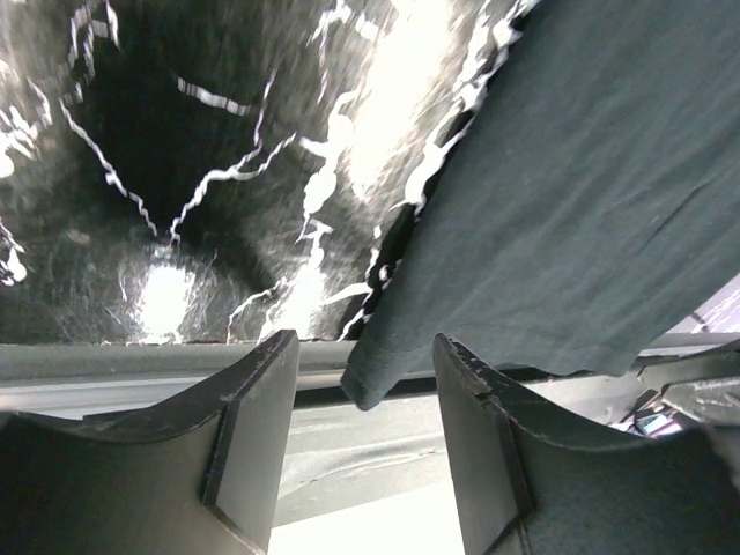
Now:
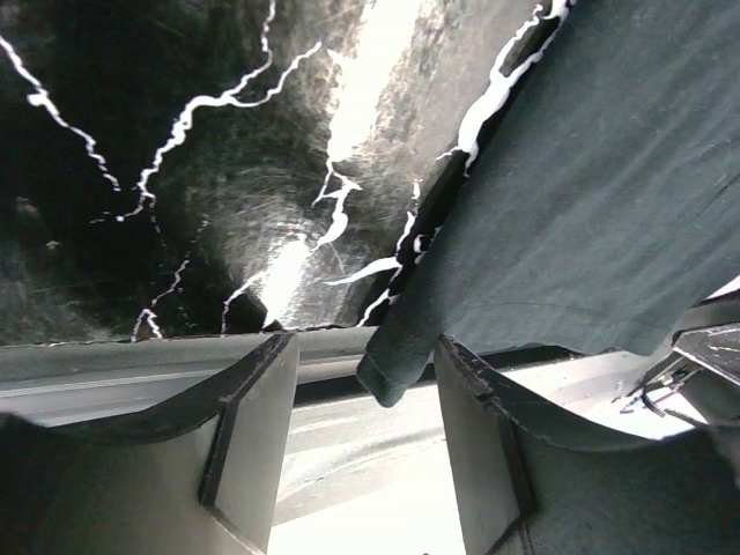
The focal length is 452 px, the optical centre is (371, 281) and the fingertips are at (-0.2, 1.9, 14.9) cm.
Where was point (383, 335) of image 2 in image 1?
[360, 347]
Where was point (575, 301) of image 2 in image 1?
[536, 324]
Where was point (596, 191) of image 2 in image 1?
[533, 230]
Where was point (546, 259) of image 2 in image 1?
[499, 287]
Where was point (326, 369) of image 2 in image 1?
[315, 378]
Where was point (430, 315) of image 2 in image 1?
[395, 331]
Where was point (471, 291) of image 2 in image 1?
[430, 313]
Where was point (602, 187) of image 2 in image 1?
[539, 228]
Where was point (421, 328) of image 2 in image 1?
[388, 342]
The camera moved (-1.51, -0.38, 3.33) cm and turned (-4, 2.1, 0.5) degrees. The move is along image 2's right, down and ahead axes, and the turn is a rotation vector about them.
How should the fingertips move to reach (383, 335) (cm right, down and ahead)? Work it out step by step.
Same point in image 1: (360, 347)
Lens distortion: small
Without the rotation = (360, 347) rotated by (4, -2.1, -0.5) degrees = (344, 315)
Shift in x = 344 - 383 = -39 px
Pixels from centre = 344 - 371 = -27 px
Depth = (focal length * move right - pixels from centre * move ahead) / shift = (452 * (-1.51) - (-27) * 3.33) / (-39) = (-682.52 - (-89.91)) / (-39) = -592.61 / (-39) = 15.2 cm
Right of the camera = (x - centre x) * depth / focal length = (383 - 371) * 15.2 / 452 = 0.4 cm
Down from the camera = (y - centre y) * depth / focal length = (335 - 281) * 15.2 / 452 = 1.8 cm
Offset = (right, down, depth) - fingertips = (0.4, 1.8, 15.2) - (-0.2, 1.9, 14.9) = (0.6, -0.1, 0.3) cm
Would the fingertips close on that exact spot? yes
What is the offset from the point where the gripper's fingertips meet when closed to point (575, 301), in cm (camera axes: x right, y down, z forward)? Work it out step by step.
Same point in image 1: (536, 324)
Lens distortion: small
Without the rotation = (536, 324) rotated by (4, -2.1, -0.5) degrees = (517, 291)
Shift in x = 517 - 575 = -58 px
Pixels from centre = 517 - 371 = 146 px
Depth = (focal length * move right - pixels from centre * move ahead) / shift = (452 * (-1.51) - 146 * 3.33) / (-58) = (-682.52 - 486.18) / (-58) = -1168.7 / (-58) = 20.2 cm
Right of the camera = (x - centre x) * depth / focal length = (575 - 371) * 20.2 / 452 = 9.1 cm
Down from the camera = (y - centre y) * depth / focal length = (301 - 281) * 20.2 / 452 = 0.9 cm
Offset = (right, down, depth) - fingertips = (9.1, 0.9, 20.2) - (-0.2, 1.9, 14.9) = (9.3, -1.0, 5.3) cm
Would the fingertips close on that exact spot? no
